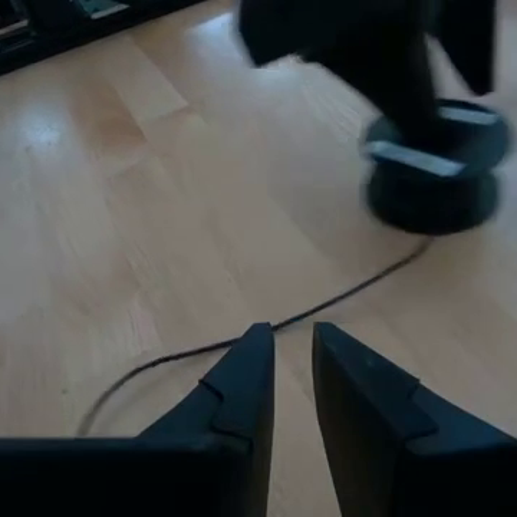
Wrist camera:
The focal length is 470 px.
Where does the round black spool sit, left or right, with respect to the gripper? Right.
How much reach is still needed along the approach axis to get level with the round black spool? 11cm.
